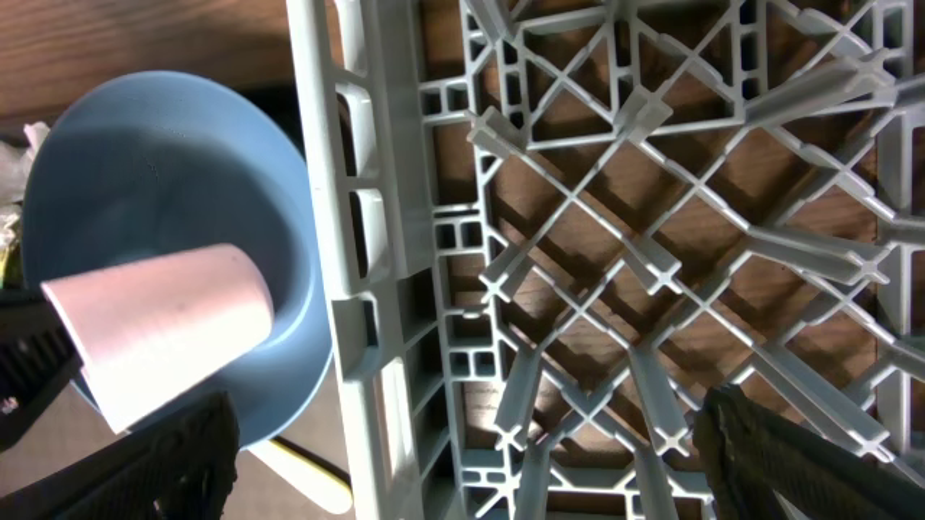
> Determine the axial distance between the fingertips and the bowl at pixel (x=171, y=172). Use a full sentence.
In the pointing direction, the distance still to close between the jaws and the bowl at pixel (x=171, y=172) is 0.201 m.
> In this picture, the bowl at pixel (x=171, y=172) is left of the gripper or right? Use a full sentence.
From the hand's current position, the bowl at pixel (x=171, y=172) is to the left.
